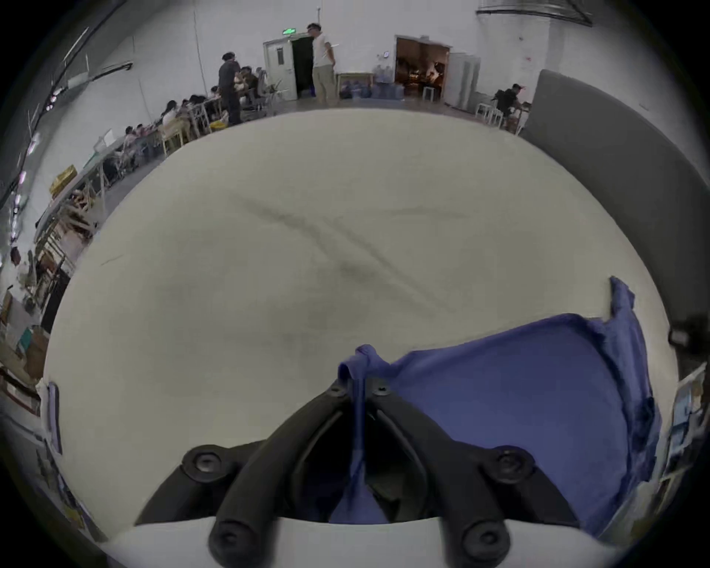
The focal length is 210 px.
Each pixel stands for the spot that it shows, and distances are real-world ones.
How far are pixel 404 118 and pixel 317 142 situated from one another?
0.470 meters

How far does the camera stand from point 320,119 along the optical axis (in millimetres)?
658

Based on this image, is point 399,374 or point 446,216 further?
point 446,216

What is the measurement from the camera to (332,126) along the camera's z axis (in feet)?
1.883

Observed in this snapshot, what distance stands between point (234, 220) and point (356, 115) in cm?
74.6

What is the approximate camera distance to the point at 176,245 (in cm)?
26.5

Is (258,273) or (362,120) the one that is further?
(362,120)

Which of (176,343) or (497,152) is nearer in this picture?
(176,343)

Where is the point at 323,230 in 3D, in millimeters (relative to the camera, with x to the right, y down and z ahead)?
(-41, -70, 263)

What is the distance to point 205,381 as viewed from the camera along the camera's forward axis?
0.515 feet

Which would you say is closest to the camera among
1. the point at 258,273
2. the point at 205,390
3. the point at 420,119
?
the point at 205,390

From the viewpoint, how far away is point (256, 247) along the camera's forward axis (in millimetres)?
251

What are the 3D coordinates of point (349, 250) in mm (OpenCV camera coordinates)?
(-7, -41, 244)

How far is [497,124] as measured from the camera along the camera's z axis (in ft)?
10.648

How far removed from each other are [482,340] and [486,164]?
49.3 centimetres

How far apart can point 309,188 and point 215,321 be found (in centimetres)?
25.3

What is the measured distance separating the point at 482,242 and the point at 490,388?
191 mm

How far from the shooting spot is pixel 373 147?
437 mm

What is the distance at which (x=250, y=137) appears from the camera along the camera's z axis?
1.930ft

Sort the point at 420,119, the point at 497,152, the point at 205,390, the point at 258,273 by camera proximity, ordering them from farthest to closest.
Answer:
the point at 420,119, the point at 497,152, the point at 258,273, the point at 205,390

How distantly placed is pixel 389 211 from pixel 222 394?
0.976ft

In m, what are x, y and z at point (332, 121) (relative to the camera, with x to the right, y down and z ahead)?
(-0.085, -0.610, 0.628)

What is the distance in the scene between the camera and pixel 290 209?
292 millimetres
